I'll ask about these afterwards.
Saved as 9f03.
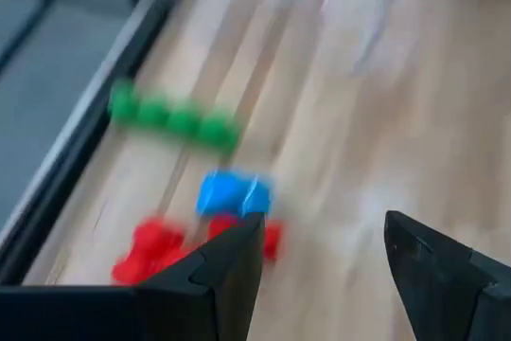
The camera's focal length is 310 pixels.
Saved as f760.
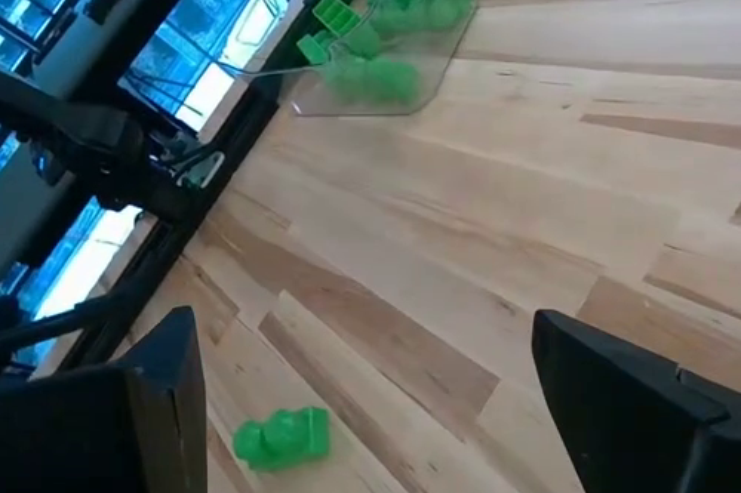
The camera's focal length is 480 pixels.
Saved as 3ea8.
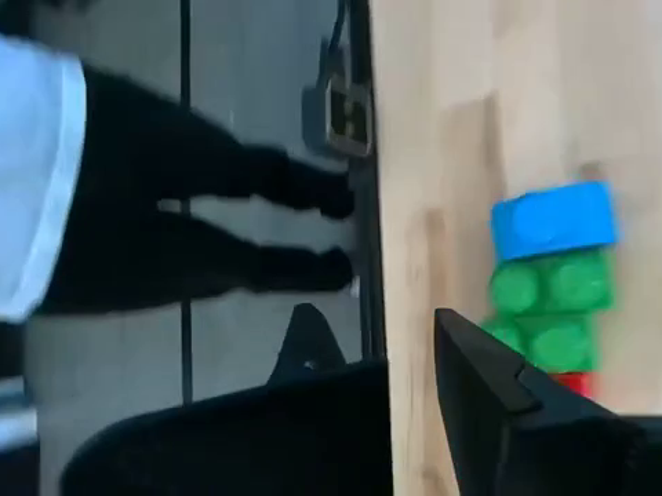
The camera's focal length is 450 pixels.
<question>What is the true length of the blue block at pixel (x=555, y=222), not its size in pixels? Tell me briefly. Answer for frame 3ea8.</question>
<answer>Roughly 6.2 cm.</answer>
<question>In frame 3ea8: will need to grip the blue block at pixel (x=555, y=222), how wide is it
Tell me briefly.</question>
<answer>About 3.2 cm.</answer>
